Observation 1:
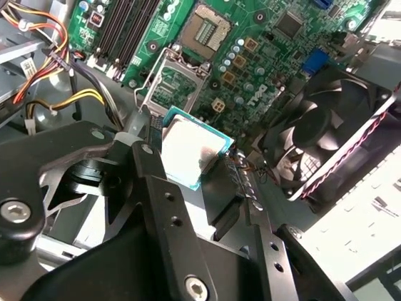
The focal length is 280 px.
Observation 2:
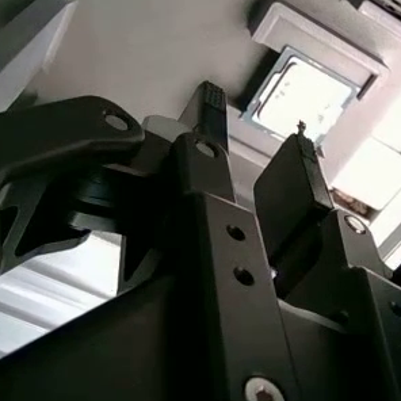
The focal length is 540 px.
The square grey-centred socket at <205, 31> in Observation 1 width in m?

0.039

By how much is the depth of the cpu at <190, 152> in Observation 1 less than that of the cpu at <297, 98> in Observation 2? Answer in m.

0.076

